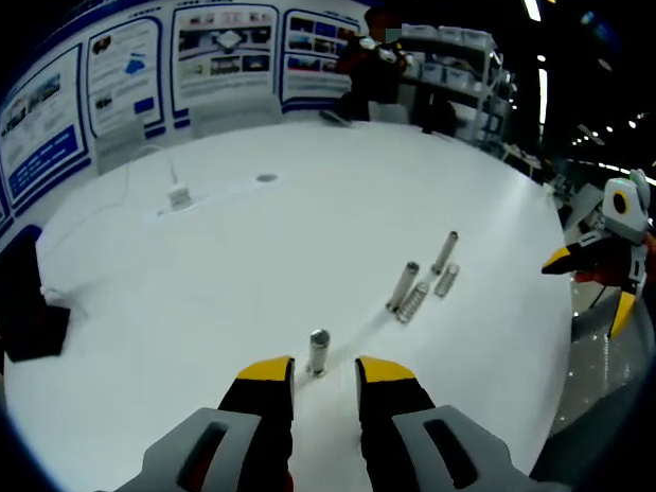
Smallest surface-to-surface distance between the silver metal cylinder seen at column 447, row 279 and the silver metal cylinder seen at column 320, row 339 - 14.5 cm
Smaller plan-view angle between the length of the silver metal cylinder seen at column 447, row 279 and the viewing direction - 38°
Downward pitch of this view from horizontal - 40°
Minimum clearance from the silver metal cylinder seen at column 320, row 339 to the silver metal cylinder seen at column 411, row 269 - 8.5 cm
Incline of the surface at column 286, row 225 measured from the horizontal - 0°
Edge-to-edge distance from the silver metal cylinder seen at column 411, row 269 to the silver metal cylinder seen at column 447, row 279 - 5.2 cm
